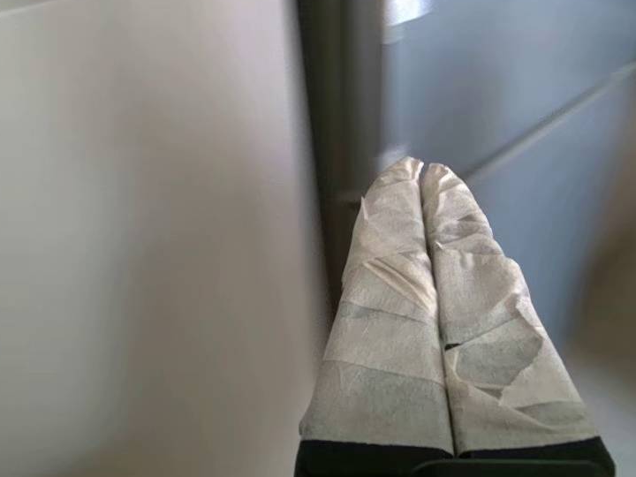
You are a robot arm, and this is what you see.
the fridge at pixel column 509, row 65-the pale cabinet at pixel column 25, row 198 closer to camera:
The pale cabinet.
pixel column 602, row 371 z distance from camera:
1.355 m.
the pale cabinet at pixel column 25, row 198 / the fridge at pixel column 509, row 65 distance:
0.470 m.
pixel column 49, row 310 z distance from camera:
0.458 m.
farther of pixel column 194, row 181 and pixel column 11, row 134:
Pixel column 194, row 181.
camera-to-pixel column 240, row 420 distance:
0.715 m.
depth reading for pixel column 34, row 448:
0.515 m.
